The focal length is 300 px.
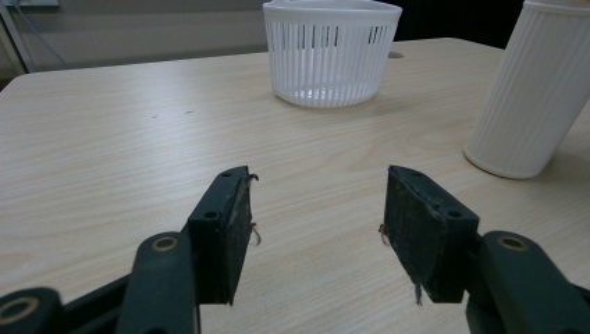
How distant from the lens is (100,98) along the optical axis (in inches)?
13.16

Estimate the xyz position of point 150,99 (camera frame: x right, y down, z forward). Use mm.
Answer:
(-161, -76, 336)

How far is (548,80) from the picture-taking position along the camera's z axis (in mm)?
192

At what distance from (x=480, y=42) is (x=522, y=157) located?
128.7 cm

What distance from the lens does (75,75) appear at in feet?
1.301

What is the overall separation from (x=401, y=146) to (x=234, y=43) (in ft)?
5.026

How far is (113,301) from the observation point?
0.198 ft

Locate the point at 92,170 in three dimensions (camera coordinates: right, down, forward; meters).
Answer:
(-0.151, 0.002, 0.224)

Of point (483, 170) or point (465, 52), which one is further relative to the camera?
point (465, 52)

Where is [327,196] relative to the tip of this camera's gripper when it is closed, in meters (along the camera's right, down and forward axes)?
(0.013, 0.013, 0.094)

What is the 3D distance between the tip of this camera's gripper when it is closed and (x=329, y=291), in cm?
6.5

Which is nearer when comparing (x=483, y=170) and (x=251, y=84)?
(x=483, y=170)

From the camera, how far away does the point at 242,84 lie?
0.383 metres

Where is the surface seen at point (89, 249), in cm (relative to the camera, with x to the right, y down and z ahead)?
(-11.2, 4.5, 16.4)

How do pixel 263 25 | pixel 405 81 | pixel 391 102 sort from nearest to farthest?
pixel 391 102
pixel 405 81
pixel 263 25

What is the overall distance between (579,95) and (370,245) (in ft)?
0.550

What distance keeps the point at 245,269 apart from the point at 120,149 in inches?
6.43

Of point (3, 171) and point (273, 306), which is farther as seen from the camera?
point (3, 171)

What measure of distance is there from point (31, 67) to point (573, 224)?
5.759 feet

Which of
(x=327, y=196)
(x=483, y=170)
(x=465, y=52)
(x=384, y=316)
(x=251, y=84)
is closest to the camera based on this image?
(x=384, y=316)

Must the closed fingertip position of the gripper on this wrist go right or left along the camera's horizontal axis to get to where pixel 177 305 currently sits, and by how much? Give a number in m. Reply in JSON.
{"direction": "left", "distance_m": 0.028}

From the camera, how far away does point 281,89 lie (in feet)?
1.078

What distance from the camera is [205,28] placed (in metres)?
1.497

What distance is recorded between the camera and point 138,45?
1.415 meters

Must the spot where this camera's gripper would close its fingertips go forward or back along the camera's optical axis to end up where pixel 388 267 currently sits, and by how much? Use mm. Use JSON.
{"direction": "forward", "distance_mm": 48}

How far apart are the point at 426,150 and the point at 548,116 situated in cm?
8.5

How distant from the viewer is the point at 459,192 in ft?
0.708
